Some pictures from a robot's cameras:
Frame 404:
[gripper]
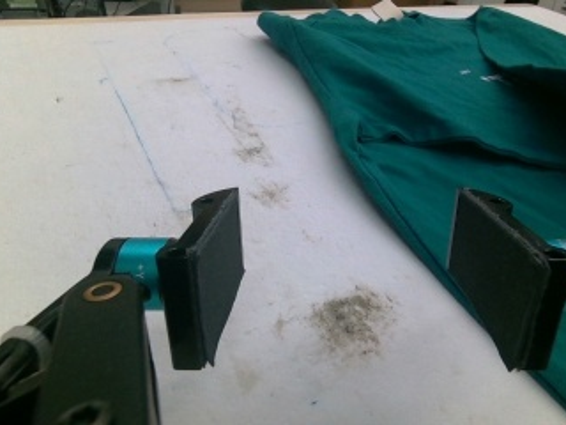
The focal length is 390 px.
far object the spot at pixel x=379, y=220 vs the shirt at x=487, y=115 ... the shirt at x=487, y=115
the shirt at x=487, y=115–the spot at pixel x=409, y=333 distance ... 194 mm
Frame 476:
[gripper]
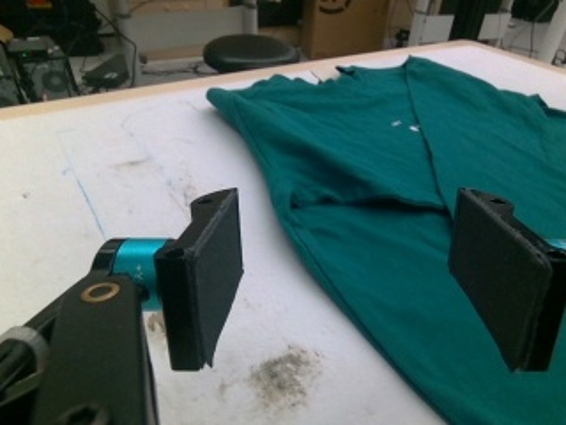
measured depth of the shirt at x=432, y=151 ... 325 mm
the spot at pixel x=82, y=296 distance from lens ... 71 mm
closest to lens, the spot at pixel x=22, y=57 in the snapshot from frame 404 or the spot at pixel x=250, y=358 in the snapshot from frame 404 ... the spot at pixel x=250, y=358 in the snapshot from frame 404
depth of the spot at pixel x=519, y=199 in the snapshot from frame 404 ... 195 mm
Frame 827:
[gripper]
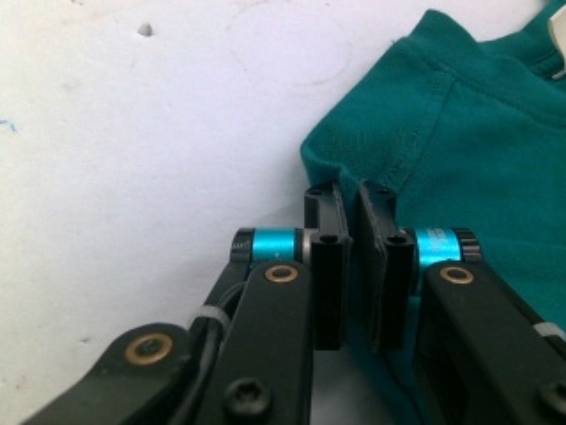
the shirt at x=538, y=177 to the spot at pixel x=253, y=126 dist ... 93 mm
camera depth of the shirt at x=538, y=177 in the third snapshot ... 114 mm
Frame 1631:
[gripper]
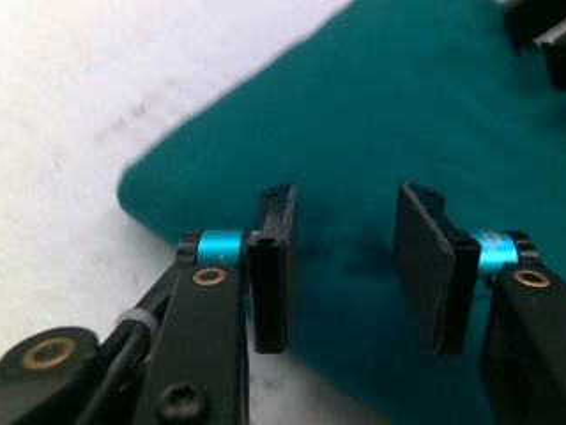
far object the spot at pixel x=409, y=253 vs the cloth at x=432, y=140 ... the cloth at x=432, y=140
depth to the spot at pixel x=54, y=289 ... 127 mm
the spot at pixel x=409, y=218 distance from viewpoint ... 95 mm
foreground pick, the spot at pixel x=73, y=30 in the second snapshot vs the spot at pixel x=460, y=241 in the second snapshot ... the spot at pixel x=460, y=241 in the second snapshot
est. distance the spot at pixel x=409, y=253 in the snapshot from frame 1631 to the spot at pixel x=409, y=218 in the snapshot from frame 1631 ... 9 mm
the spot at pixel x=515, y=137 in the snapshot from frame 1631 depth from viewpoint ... 165 mm
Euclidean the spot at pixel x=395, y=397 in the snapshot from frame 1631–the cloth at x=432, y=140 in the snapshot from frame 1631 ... 110 mm
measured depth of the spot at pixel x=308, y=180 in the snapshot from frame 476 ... 276 mm
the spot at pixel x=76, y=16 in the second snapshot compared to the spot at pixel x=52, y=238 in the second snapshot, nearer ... the spot at pixel x=52, y=238 in the second snapshot
